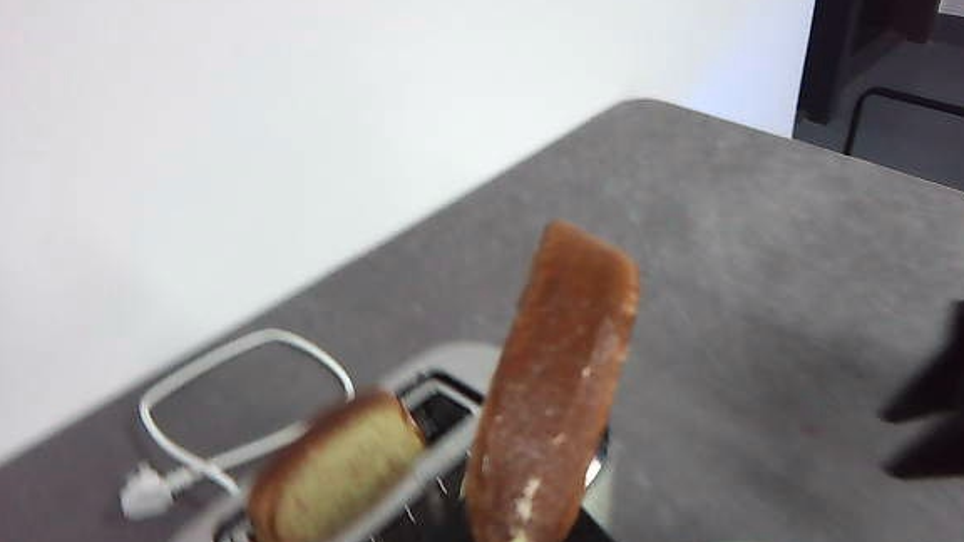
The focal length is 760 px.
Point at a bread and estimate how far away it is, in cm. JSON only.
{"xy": [365, 442], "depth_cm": 41.7}
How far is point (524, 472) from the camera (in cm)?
9.0
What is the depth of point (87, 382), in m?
0.73
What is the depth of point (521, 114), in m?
1.04
